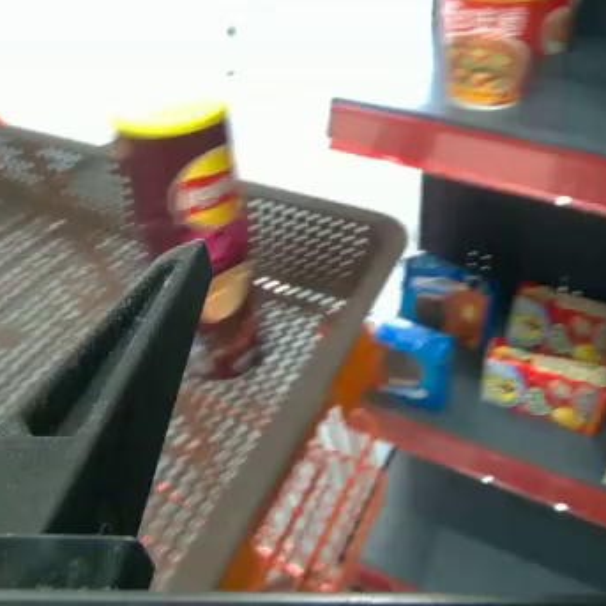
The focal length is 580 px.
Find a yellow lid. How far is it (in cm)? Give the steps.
Location: (174, 121)
Edges: (119, 133), (224, 109)
Apparent size = √((224 − 119)² + (133 − 109)²) = 108 px
Actual size ≈ 5.5 cm
Distance = focal length × actual size ÷ apparent size = 580 × 5.5 ÷ 108 = 29.5 cm
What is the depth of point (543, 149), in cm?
45.5
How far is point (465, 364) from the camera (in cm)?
80.2
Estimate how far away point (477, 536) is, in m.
1.010
